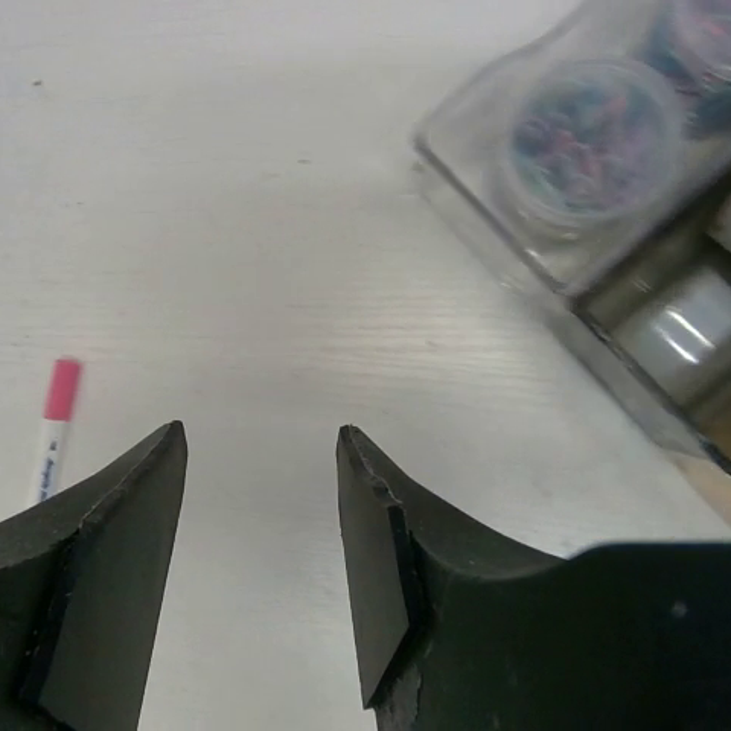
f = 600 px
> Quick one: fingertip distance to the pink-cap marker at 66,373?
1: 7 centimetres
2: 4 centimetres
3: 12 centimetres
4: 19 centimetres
4
